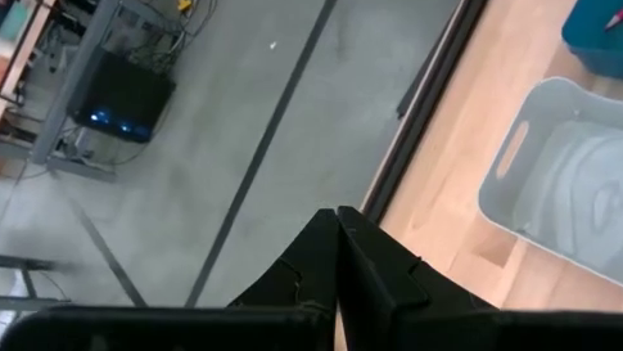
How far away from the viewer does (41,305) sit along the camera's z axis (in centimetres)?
270.2

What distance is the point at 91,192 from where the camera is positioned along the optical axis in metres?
3.073

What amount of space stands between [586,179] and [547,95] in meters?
0.088

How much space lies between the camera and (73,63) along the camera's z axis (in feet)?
7.852

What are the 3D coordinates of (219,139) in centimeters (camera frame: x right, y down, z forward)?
(-50.4, -19.6, 223.3)

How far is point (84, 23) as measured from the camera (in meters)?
2.455

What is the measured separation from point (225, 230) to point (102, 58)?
1.325m

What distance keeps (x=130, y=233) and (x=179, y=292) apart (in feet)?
2.268

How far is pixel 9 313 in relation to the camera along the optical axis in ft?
8.661

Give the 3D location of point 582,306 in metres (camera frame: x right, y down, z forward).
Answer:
(0.235, 0.114, 0.371)

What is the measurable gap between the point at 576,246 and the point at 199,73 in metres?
2.454

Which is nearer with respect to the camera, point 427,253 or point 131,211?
point 427,253

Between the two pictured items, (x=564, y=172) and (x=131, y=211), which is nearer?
(x=564, y=172)

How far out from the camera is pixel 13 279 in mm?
2997

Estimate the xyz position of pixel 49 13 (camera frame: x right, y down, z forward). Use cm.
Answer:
(-147.3, -90.7, 222.6)

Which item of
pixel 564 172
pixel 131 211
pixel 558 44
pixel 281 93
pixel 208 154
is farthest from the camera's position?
pixel 131 211

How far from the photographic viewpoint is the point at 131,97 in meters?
2.568

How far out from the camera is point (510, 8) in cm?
48.4

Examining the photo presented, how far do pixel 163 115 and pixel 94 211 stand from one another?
928mm

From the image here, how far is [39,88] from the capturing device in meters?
2.461

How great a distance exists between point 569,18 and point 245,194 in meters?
1.708

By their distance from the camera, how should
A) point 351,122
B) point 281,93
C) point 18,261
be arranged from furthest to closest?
1. point 18,261
2. point 281,93
3. point 351,122

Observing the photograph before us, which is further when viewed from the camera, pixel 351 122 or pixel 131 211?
pixel 131 211
